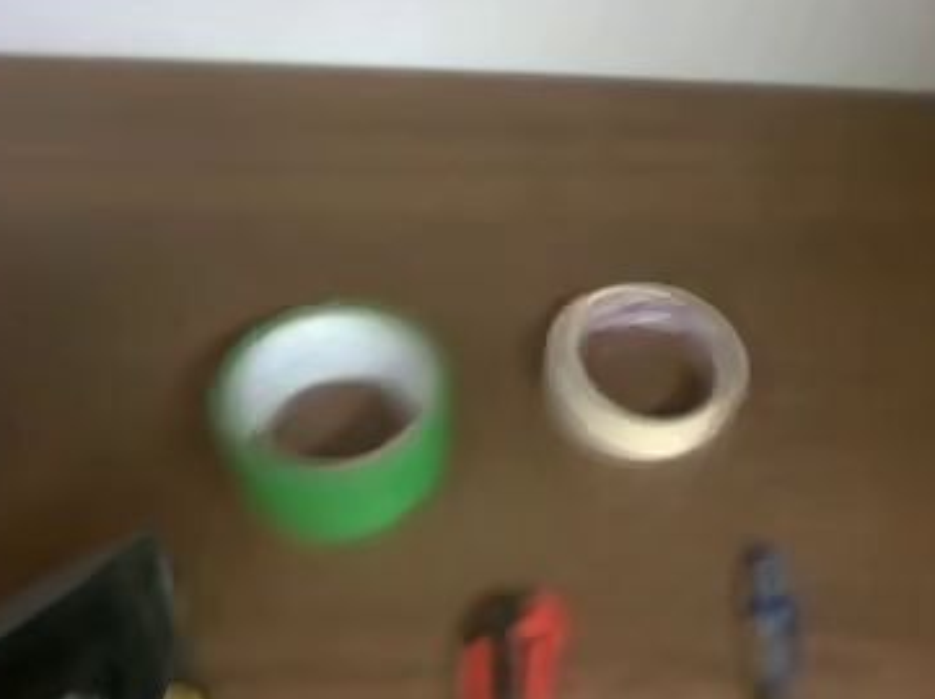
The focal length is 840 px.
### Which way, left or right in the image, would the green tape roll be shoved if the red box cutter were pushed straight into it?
left

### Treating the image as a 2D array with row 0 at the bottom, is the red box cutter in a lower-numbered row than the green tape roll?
yes

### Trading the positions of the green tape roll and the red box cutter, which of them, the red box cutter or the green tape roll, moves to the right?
the green tape roll

